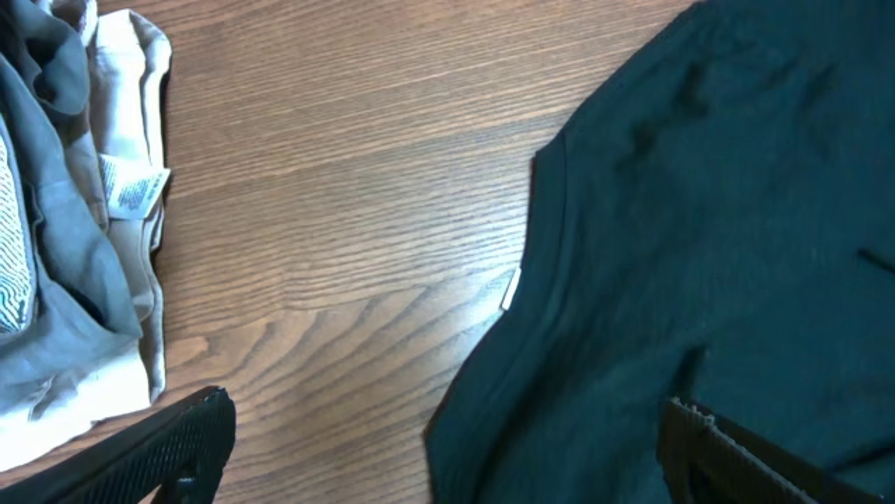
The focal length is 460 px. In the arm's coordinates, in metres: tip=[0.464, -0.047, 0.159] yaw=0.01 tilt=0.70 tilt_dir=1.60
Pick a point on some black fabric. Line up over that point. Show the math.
Black fabric: pixel (706, 291)
Spot straight below the gripper: (450, 384)
Error right in the image ~ 0.149 m
Error up in the image ~ 0.054 m
Image right, in the arm's axes = (cos(yaw), sin(yaw)) = (cos(0.01), sin(0.01)) = (1.000, 0.010)
Image up, in the arm's axes = (-sin(yaw), cos(yaw)) = (-0.010, 1.000)
Move = error right * image right + error up * image up = 0.149 * (1.000, 0.010) + 0.054 * (-0.010, 1.000) = (0.148, 0.055) m
Target = tip + move = (0.464, -0.047) + (0.148, 0.055) = (0.612, 0.008) m
Length of the move = sqrt(0.148**2 + 0.055**2) = 0.158 m
Lined up to begin with (within 0.02 m)? 0.158 >= 0.02, so no
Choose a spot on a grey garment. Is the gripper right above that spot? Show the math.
Grey garment: pixel (86, 324)
Spot straight below the gripper: (450, 384)
Error right in the image ~ -0.153 m
Error up in the image ~ 0.025 m
Image right, in the arm's axes = (cos(yaw), sin(yaw)) = (cos(0.01), sin(0.01)) = (1.000, 0.010)
Image up, in the arm's axes = (-sin(yaw), cos(yaw)) = (-0.010, 1.000)
Move = error right * image right + error up * image up = -0.153 * (1.000, 0.010) + 0.025 * (-0.010, 1.000) = (-0.153, 0.023) m
Target = tip + move = (0.464, -0.047) + (-0.153, 0.023) = (0.311, -0.024) m
Length of the move = sqrt((-0.153)**2 + 0.023**2) = 0.155 m
Lined up (within 0.02 m)? 0.155 >= 0.02, so no
